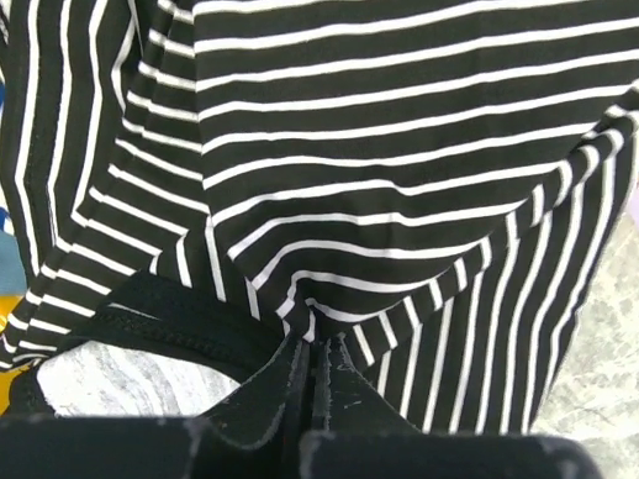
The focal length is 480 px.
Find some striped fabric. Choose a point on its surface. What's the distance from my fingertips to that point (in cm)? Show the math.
Where the fingertips would meet: pixel (319, 337), depth ≈ 14.9 cm
Striped fabric: pixel (394, 168), depth ≈ 14.6 cm
Forward = object depth - fingertip depth = 14.6 - 14.9 = -0.3 cm
Right of the fingertips ≈ 2.3 cm
Down from the fingertips ≈ -5.1 cm
Straight-line distance = √(forward² + right² + down²) = √((-0.3)² + 2.3² + (-5.1)²) = 5.6 cm
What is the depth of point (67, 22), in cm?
13.9
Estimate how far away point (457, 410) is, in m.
0.173
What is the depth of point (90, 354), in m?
0.158
